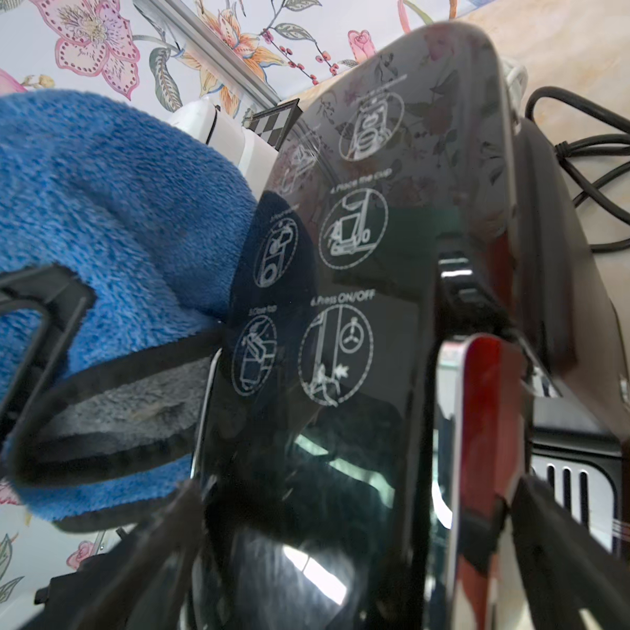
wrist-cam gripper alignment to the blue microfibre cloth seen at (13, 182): left 9.1 centimeters and up 7.3 centimeters
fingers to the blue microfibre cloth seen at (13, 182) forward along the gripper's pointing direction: 3.2 centimeters
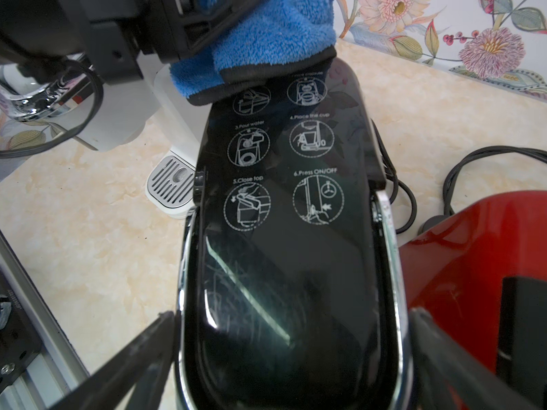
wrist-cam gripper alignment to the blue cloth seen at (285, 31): left 0.4 centimeters and up 10.7 centimeters
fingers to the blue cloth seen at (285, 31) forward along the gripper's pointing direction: 8.7 centimeters
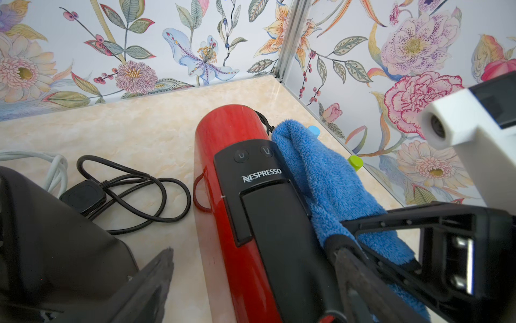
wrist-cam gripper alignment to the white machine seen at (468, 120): right 13.3 centimeters and up 5.6 centimeters
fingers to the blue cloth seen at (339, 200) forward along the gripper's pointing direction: 4.4 centimeters
